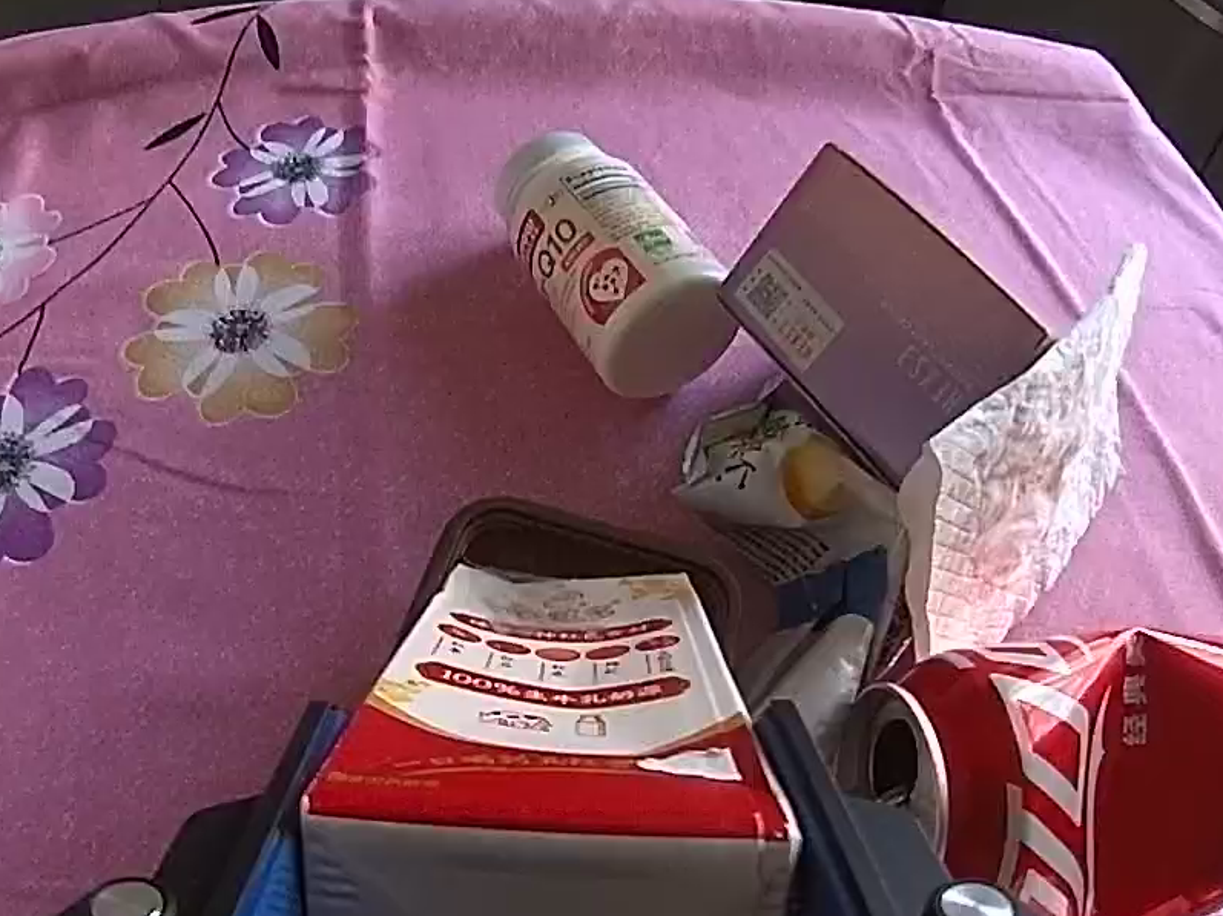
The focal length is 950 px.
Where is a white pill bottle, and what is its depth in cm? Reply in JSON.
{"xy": [609, 264], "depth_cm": 24.8}
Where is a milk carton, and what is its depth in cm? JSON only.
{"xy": [548, 794], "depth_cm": 9.5}
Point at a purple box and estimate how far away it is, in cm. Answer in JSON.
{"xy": [878, 326], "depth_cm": 21.4}
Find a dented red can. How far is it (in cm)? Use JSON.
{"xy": [1093, 778], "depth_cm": 16.1}
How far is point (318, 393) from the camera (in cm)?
26.7
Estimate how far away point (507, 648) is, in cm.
14.1
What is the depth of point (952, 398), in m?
0.203
